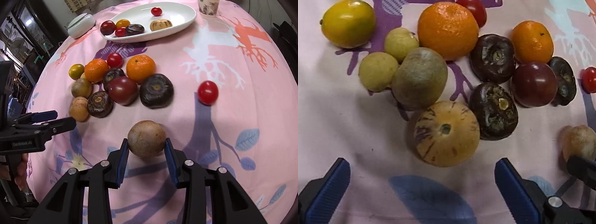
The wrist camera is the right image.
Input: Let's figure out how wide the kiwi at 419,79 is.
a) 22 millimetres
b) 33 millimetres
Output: b)
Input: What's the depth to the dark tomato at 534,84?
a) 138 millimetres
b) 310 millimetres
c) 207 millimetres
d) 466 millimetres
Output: a)
